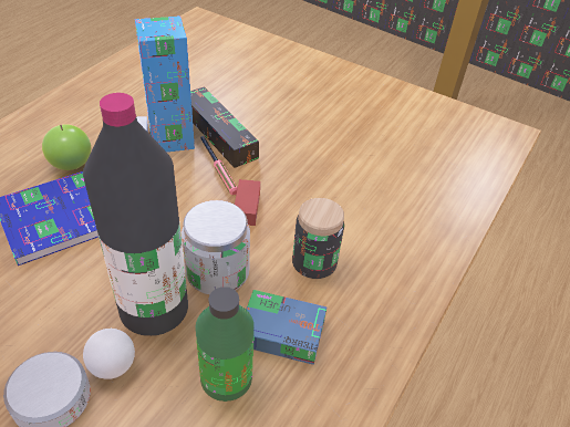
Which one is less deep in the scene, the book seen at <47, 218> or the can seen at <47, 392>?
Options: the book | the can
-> the can
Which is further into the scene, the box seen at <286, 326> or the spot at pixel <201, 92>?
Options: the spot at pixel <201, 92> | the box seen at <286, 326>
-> the spot at pixel <201, 92>
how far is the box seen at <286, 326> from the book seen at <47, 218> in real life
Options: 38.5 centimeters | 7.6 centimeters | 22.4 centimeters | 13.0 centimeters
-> 38.5 centimeters
